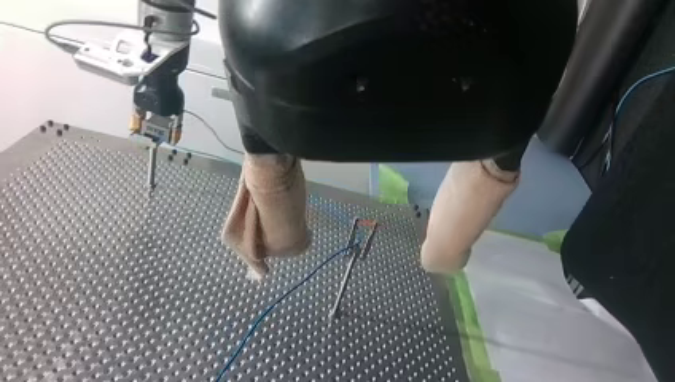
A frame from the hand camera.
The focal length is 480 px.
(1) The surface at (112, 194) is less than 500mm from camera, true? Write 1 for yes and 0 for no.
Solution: 0
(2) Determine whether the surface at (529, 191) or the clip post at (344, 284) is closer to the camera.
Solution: the clip post at (344, 284)
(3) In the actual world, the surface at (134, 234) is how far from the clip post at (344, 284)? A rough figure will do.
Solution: 334mm
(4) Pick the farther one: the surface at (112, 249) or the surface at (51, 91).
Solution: the surface at (51, 91)
